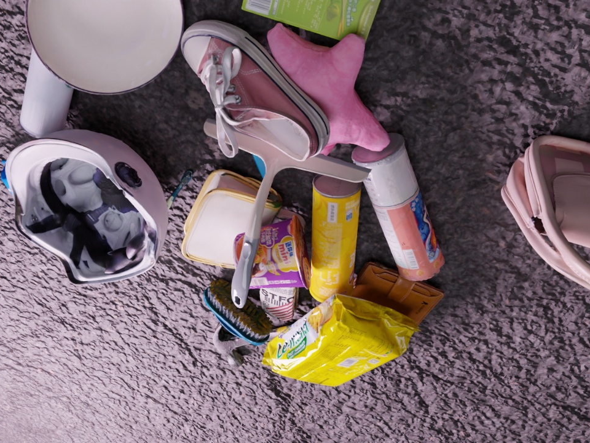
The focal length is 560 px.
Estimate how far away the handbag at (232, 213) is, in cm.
89.7
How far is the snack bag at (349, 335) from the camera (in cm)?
93.6
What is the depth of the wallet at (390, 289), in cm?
91.9
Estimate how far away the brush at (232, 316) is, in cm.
100.8
